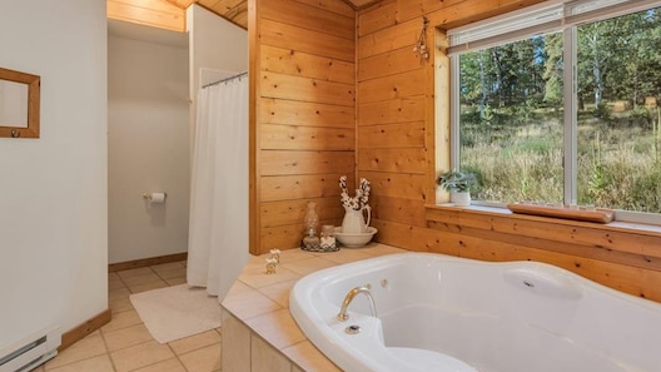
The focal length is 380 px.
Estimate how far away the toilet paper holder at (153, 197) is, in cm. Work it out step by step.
Opposite edges: (142, 197), (167, 197)
Real size ≈ 24.7 cm
Size in pixels = 167 − 142 = 25 px
Depth = focal length × real size ÷ size in pixels = 380 × 24.7 ÷ 25 = 375.4 cm
